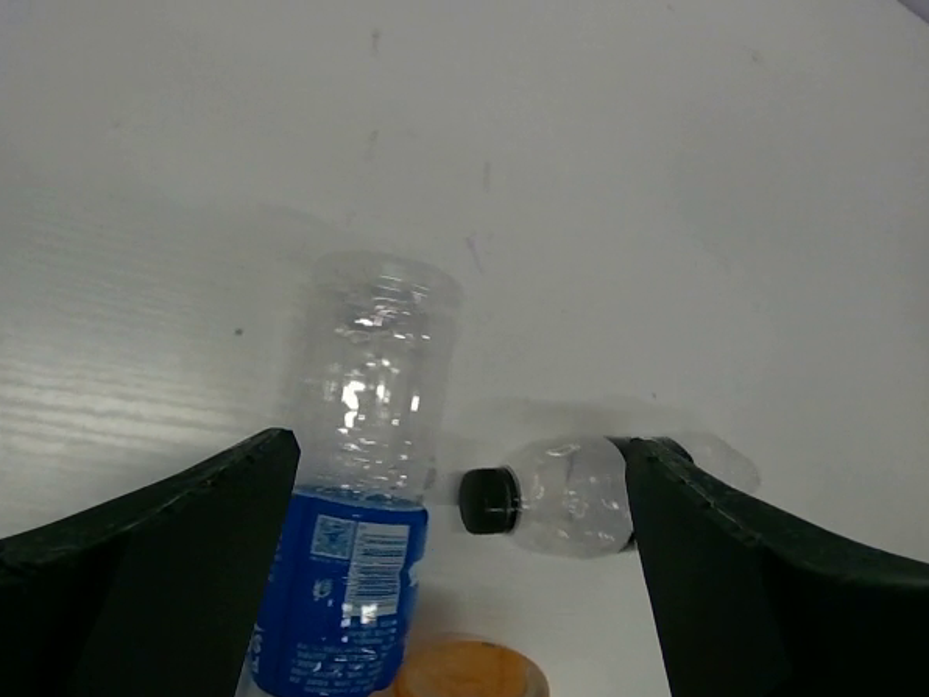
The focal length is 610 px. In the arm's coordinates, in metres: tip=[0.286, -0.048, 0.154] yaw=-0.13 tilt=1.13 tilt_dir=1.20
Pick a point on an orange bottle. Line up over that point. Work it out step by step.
Orange bottle: at (466, 694)
Going straight down, the gripper lands at: (322, 469)
Gap right in the picture ≈ 0.052 m
Gap up in the picture ≈ -0.089 m
Picture right, in the arm's axes = (cos(yaw), sin(yaw)) = (cos(-0.13), sin(-0.13)) = (0.992, -0.130)
Picture up, in the arm's axes = (-sin(yaw), cos(yaw)) = (0.130, 0.992)
Move = gap right · picture right + gap up · picture up = 0.052 · (0.992, -0.130) + (-0.089) · (0.130, 0.992) = (0.040, -0.095) m
New position = tip + move = (0.286, -0.048) + (0.040, -0.095) = (0.326, -0.143) m
Distance to move = √(0.040² + (-0.095)²) = 0.103 m
Lined up before the move (within 0.02 m)? 0.103 ≥ 0.02, so no
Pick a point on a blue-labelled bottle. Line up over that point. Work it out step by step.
Blue-labelled bottle: at (357, 532)
Going straight down, the gripper lands at: (322, 469)
Gap right in the picture ≈ -0.001 m
Gap up in the picture ≈ -0.024 m
Picture right, in the arm's axes = (cos(yaw), sin(yaw)) = (cos(-0.13), sin(-0.13)) = (0.992, -0.130)
Picture up, in the arm's axes = (-sin(yaw), cos(yaw)) = (0.130, 0.992)
Move = gap right · picture right + gap up · picture up = -0.001 · (0.992, -0.130) + (-0.024) · (0.130, 0.992) = (-0.004, -0.024) m
New position = tip + move = (0.286, -0.048) + (-0.004, -0.024) = (0.282, -0.072) m
Distance to move = √((-0.004)² + (-0.024)²) = 0.024 m
Lined up before the move (within 0.02 m)? 0.024 ≥ 0.02, so no
